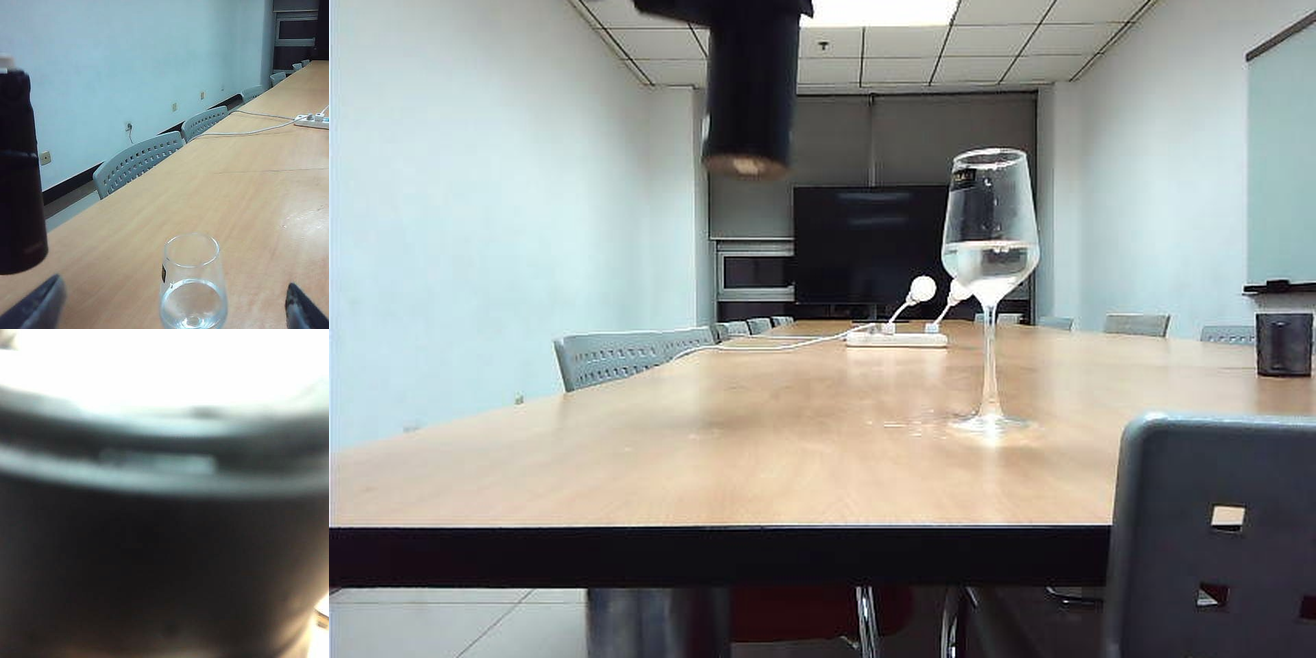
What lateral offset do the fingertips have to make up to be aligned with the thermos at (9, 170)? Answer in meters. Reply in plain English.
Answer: The horizontal offset in the image from the tool tip to the thermos at (9, 170) is 0.173 meters left.
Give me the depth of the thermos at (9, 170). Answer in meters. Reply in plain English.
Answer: Seen from the camera, the thermos at (9, 170) lies at a depth of 0.291 meters.
